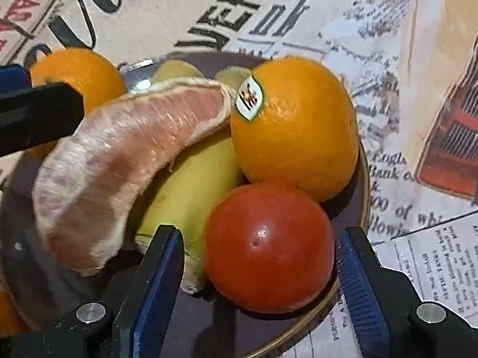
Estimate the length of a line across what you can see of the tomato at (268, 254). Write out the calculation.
Real size ≈ 4.9 cm
Endpoints: (268, 182), (268, 315)
Size in pixels = 315 - 182 = 133 px
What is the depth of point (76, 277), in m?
0.172
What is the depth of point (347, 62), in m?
0.255
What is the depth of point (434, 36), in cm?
24.6
